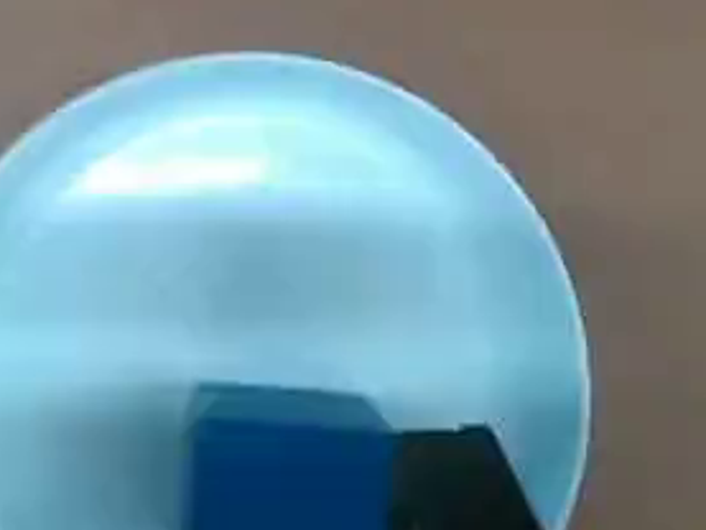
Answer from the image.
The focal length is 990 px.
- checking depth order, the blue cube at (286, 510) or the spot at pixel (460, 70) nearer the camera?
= blue cube at (286, 510)
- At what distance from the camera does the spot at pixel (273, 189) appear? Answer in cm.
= 28.1
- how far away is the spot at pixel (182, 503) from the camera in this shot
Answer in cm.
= 28.0
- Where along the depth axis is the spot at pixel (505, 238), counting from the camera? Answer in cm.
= 29.1
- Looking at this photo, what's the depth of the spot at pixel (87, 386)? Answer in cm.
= 27.4
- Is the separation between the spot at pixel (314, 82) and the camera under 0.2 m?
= No.
